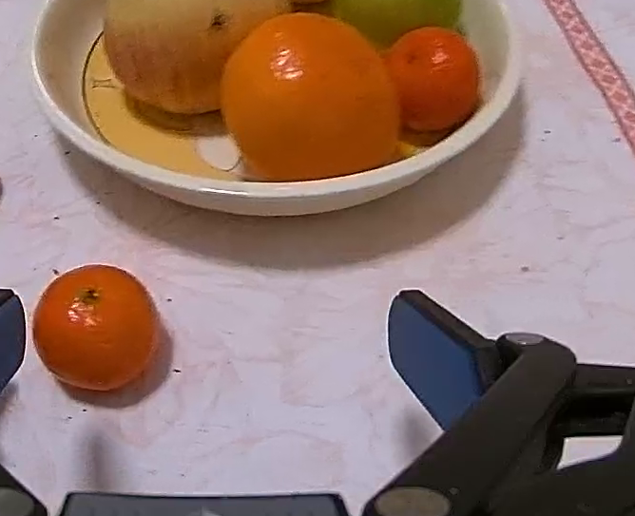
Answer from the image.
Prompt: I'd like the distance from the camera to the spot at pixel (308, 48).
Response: 216 mm

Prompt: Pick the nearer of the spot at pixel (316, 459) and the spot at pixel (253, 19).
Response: The spot at pixel (316, 459)

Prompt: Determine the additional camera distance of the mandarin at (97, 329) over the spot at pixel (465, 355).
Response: 79 mm

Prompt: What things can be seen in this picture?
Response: There is a bowl of fruit, a small orange fruit on the tabletop, and parts of a black and blue gripper.

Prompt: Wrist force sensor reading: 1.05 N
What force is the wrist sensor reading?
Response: The wrist force sensor reads 1.05 N.

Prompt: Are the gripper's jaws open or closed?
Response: The gripper's jaws are open.

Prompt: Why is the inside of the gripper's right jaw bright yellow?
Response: It isn't yellow; it's blue.

